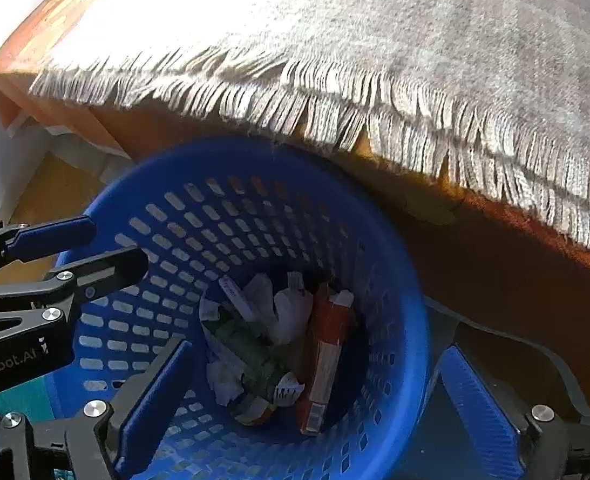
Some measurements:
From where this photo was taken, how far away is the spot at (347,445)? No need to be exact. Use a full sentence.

The z-distance from the camera to the spot at (347,445) is 20 centimetres.

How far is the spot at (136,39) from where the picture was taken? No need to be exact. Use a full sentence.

From where the picture was taken, the spot at (136,39) is about 19 centimetres away.

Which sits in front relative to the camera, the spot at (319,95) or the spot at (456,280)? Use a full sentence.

Of the two, the spot at (319,95) and the spot at (456,280), the one nearest the camera is the spot at (319,95).

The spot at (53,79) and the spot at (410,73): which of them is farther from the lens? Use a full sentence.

Measured from the camera, the farther of the spot at (53,79) and the spot at (410,73) is the spot at (53,79).

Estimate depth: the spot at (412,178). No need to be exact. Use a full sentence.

The distance from the camera to the spot at (412,178) comes out to 12 centimetres.

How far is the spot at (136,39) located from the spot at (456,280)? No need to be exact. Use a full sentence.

Going straight from the spot at (136,39) to the spot at (456,280) covers 27 centimetres.

